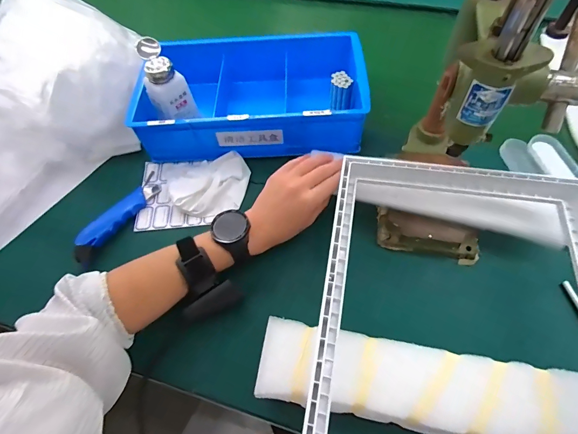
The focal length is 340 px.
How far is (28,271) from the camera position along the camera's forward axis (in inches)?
21.78

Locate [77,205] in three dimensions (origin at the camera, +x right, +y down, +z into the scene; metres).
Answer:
(-0.360, -0.020, 0.570)

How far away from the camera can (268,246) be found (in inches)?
17.30

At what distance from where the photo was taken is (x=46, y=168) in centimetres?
53.6

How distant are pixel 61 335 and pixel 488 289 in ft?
1.516

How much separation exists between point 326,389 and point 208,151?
0.382 metres

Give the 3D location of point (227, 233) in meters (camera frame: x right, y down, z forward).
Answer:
(-0.075, 0.020, 0.407)

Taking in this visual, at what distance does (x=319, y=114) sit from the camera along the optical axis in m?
0.462

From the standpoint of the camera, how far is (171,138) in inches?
20.09

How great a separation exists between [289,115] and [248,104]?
0.189 meters

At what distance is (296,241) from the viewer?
0.454 metres

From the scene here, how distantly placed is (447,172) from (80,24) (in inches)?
24.21

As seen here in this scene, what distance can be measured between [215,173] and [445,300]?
1.219ft

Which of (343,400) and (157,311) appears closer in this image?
(343,400)

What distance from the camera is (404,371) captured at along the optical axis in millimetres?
350

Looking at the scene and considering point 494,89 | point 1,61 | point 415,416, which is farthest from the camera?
point 1,61

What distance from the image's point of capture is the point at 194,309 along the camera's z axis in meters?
0.404

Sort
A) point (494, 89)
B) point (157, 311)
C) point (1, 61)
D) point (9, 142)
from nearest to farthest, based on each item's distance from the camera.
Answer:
1. point (494, 89)
2. point (157, 311)
3. point (1, 61)
4. point (9, 142)

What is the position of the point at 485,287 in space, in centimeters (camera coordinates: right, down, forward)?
(24.5, 8.8, 41.8)

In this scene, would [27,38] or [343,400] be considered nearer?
[343,400]

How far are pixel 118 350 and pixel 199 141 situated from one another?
30.9 centimetres

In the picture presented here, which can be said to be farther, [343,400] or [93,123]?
[93,123]

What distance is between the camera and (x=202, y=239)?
412mm
